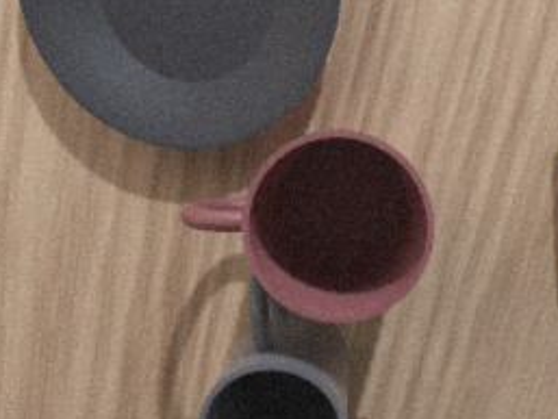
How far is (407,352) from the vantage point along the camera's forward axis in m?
0.401

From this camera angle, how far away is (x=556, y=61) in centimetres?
37.6

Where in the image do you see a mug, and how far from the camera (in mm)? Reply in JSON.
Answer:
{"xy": [331, 224], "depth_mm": 395}

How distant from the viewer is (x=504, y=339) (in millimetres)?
394

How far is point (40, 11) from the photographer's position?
1.271ft
